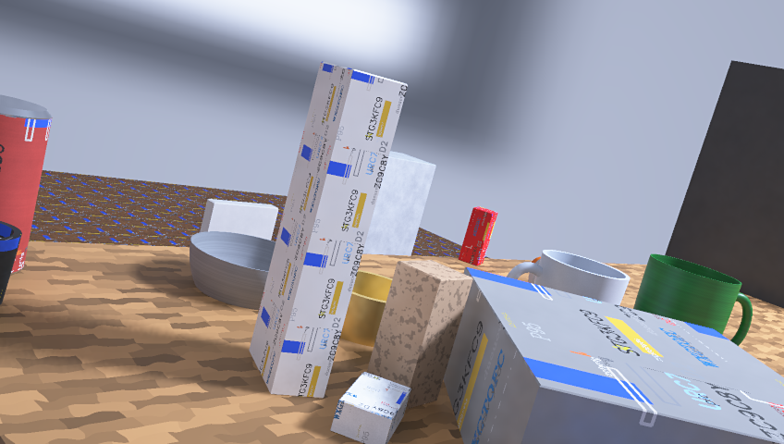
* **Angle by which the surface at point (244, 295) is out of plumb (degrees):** 22
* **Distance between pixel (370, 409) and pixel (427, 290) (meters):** 0.089
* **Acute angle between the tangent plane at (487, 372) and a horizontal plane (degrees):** 90
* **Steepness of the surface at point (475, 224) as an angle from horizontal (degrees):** 90
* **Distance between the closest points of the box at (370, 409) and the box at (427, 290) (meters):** 0.009
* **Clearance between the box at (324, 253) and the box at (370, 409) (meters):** 0.018
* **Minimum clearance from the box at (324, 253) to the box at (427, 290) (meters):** 0.036
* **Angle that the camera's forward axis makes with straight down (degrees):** 80
